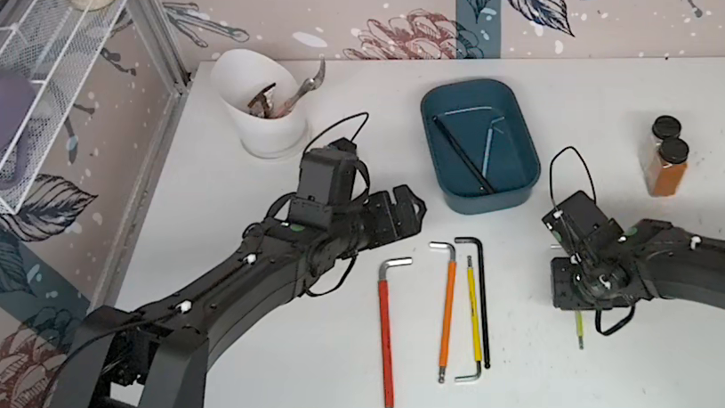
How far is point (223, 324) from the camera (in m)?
0.522
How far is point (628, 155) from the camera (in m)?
1.121
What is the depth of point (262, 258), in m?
0.606
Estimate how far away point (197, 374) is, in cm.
45.8
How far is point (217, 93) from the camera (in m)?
0.989
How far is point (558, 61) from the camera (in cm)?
126.3
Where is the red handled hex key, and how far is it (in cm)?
(382, 281), 95.7 cm
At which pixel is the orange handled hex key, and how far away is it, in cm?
(450, 302), 93.4 cm
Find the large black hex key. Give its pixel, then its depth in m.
(485, 314), 0.922 m
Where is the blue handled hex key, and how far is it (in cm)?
(486, 155), 109.9 cm
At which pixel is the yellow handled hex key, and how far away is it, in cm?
(471, 274), 96.3 cm
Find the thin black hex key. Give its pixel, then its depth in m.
(483, 183), 1.062 m
